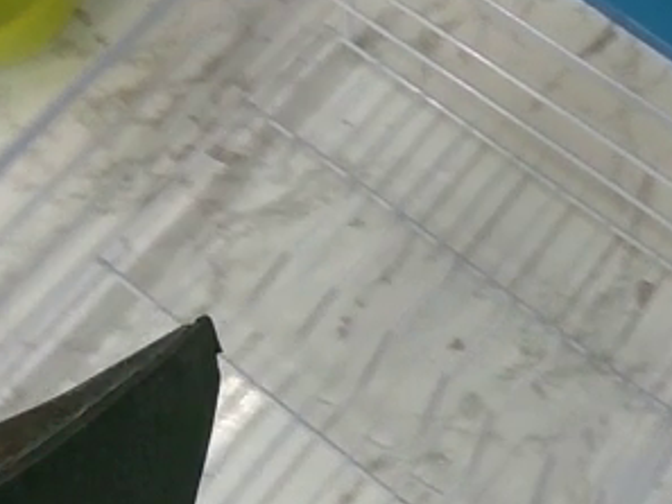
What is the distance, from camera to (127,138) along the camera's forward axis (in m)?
0.510

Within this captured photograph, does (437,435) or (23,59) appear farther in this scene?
(23,59)

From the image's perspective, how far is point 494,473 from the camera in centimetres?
42.4

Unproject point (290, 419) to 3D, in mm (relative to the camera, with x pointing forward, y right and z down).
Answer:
(447, -21, 82)

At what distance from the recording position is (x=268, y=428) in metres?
0.447

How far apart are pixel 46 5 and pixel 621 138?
0.311 meters

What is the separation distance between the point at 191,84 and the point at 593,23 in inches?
9.21

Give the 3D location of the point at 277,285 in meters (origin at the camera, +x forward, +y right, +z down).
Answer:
(0.471, -0.029, 0.017)

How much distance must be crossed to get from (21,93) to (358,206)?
0.673 feet

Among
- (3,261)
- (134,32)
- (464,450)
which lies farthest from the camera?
(134,32)

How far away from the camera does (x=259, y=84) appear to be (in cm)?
51.1

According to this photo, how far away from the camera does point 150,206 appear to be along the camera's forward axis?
49.5 centimetres

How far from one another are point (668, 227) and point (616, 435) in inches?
4.50

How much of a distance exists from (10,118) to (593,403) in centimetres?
35.5

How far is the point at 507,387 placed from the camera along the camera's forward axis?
0.437 meters

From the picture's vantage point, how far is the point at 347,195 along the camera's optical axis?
0.482 metres

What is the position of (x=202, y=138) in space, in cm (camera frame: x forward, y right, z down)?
(50.4, -7.2, -6.3)

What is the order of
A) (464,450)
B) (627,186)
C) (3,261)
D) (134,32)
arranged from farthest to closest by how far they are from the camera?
(134,32)
(3,261)
(627,186)
(464,450)

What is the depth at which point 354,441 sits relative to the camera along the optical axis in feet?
1.440

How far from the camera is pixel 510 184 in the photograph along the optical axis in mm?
471

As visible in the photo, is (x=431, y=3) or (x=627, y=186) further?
(x=431, y=3)

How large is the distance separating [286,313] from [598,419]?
167mm
